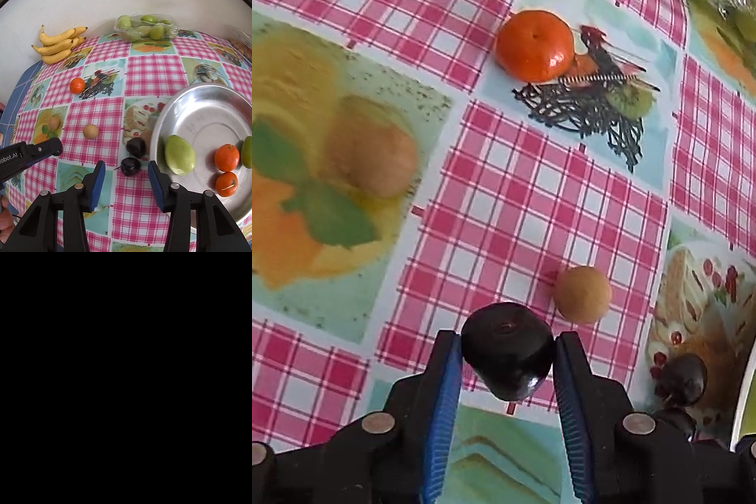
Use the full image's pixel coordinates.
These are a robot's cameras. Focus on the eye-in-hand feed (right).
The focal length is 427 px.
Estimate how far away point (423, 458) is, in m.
0.075
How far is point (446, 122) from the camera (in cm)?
18.6
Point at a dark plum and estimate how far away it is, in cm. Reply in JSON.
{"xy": [510, 358], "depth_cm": 11.7}
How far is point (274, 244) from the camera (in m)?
0.146
